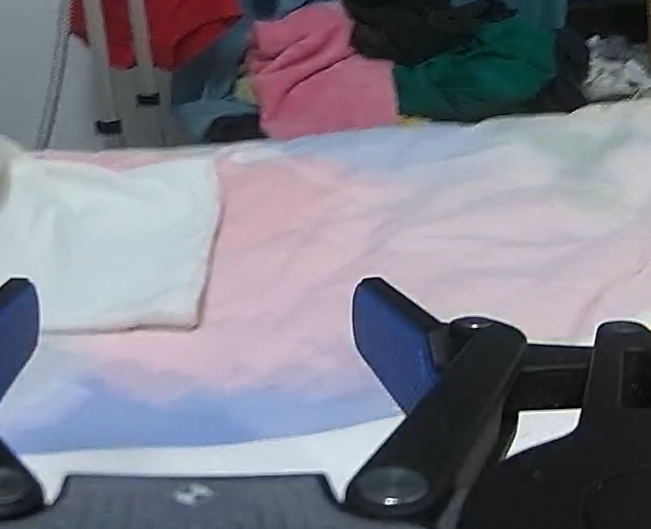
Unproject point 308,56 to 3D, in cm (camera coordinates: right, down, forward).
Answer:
(-3.1, -44.7, 142.7)

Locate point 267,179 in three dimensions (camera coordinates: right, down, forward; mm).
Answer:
(-55, -80, 641)

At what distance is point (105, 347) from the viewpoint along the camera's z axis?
0.435 meters

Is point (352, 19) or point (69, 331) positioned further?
point (352, 19)

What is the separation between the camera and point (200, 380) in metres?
0.408

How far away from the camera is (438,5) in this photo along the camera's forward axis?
4.650ft

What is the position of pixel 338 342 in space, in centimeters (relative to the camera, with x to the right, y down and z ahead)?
(0.9, 5.0, 43.8)

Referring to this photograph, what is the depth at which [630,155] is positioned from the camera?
0.651 metres

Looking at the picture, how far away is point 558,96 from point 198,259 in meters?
0.951

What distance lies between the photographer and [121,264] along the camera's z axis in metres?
0.526

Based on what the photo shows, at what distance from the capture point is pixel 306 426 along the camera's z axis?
370mm

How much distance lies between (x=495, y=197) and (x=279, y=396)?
0.999ft

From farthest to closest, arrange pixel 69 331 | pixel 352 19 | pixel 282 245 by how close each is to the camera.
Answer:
pixel 352 19 > pixel 282 245 > pixel 69 331

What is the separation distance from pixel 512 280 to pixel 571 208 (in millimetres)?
136

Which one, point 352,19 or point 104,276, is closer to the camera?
point 104,276

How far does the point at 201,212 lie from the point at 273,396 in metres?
0.248

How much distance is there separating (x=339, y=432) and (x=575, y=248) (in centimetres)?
27.2

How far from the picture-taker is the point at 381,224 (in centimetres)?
57.3

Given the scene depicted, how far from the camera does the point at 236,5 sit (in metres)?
1.325

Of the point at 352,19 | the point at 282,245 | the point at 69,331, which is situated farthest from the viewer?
the point at 352,19

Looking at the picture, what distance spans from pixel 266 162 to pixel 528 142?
0.273m

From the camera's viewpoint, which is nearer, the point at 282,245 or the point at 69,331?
the point at 69,331

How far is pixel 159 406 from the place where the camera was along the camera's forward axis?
38.2 cm
